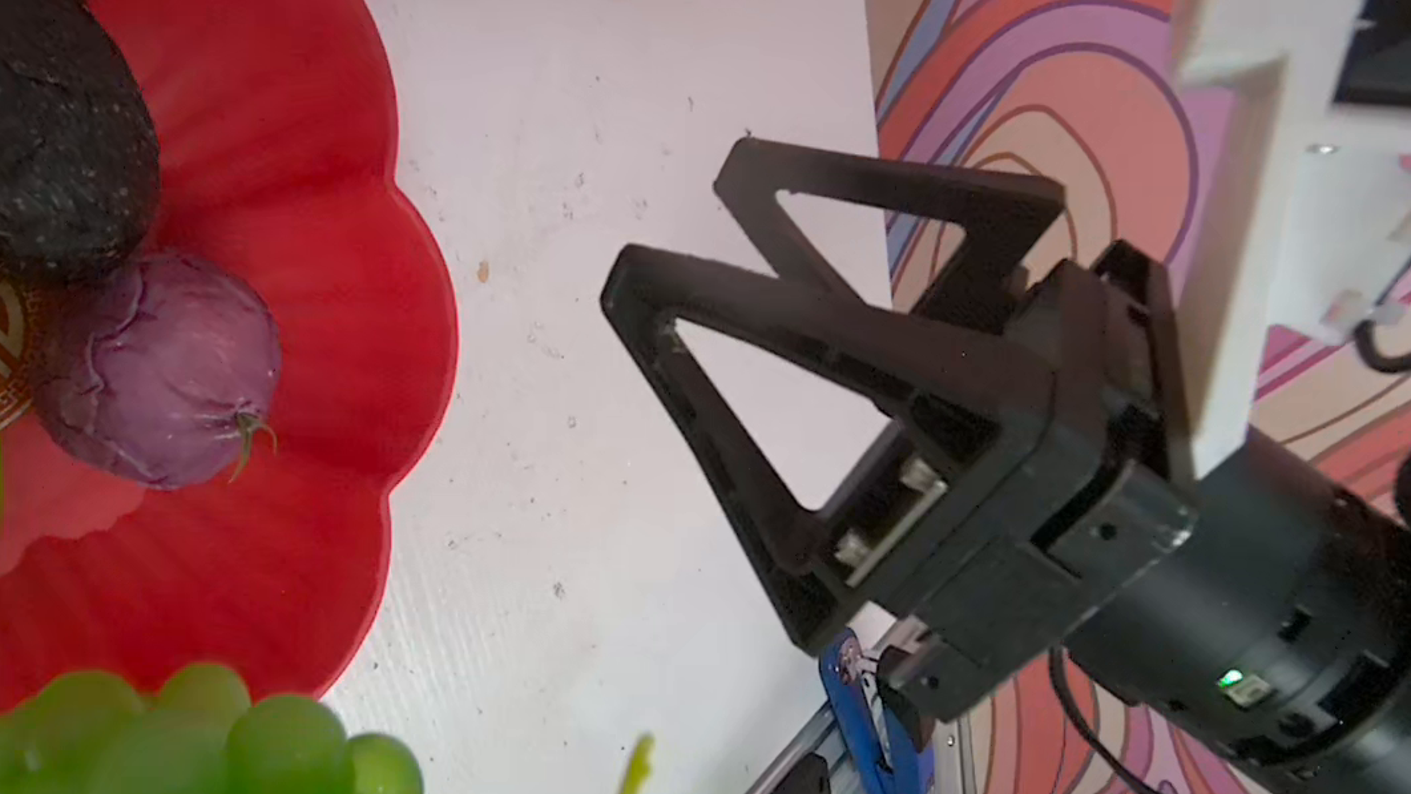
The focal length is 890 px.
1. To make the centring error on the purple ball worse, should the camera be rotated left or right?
right
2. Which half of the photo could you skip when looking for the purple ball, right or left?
right
